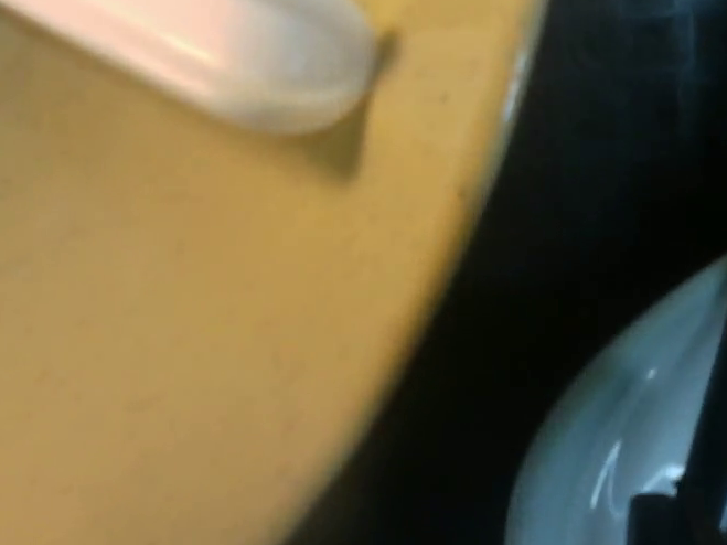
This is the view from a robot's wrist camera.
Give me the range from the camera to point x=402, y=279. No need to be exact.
Estimated at 10 centimeters.
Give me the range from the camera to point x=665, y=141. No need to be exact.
Estimated at 16 centimeters.
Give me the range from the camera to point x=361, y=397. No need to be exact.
Estimated at 10 centimeters.
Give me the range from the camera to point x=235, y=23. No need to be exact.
Estimated at 10 centimeters.
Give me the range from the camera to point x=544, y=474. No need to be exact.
Estimated at 15 centimeters.
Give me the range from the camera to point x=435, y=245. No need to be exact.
Estimated at 9 centimeters.
